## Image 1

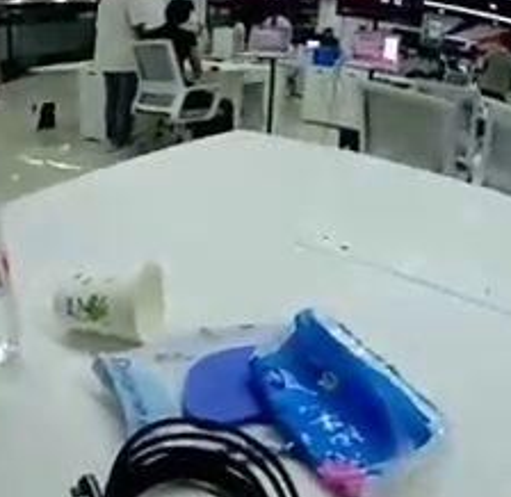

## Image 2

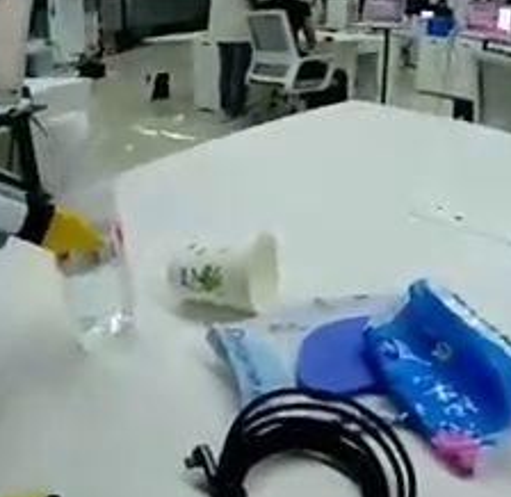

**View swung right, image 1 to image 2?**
no

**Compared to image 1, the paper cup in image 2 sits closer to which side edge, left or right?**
right

